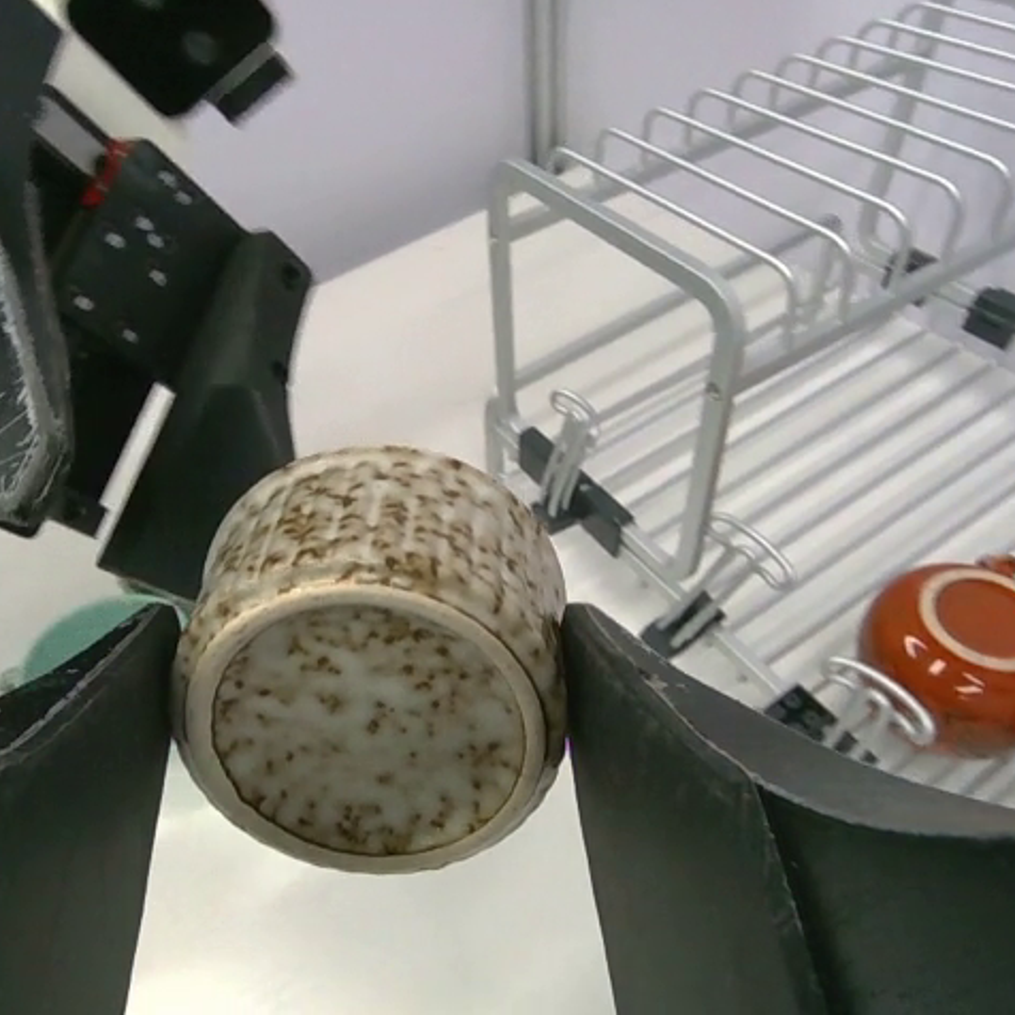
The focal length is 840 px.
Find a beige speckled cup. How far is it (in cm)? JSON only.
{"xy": [367, 696], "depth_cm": 13.1}
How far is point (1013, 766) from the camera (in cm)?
40.1
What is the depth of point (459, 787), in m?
0.14
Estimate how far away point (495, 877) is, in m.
0.40
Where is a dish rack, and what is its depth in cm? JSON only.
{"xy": [813, 401], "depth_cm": 58.1}
